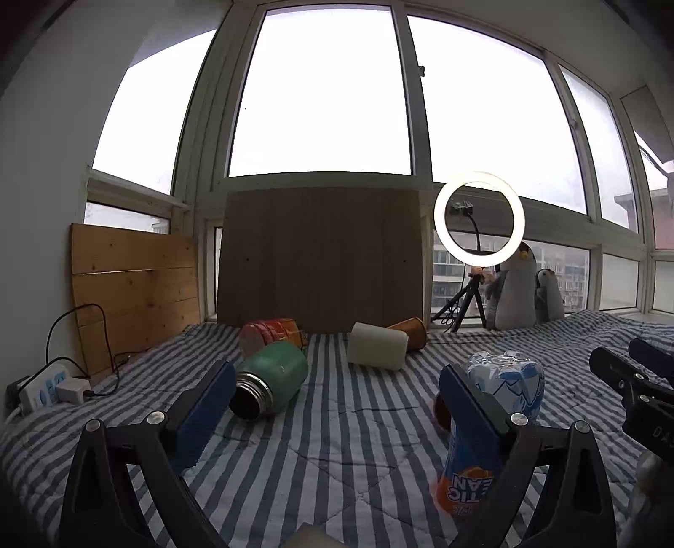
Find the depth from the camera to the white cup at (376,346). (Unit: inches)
Around 16.6 inches.

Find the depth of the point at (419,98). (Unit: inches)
Around 26.7 inches.

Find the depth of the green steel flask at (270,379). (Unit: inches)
Around 10.7 inches.

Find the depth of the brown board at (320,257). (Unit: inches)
Around 26.1 inches.

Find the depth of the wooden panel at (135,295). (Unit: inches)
Around 17.4 inches.

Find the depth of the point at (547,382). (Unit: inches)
Around 12.1 inches.

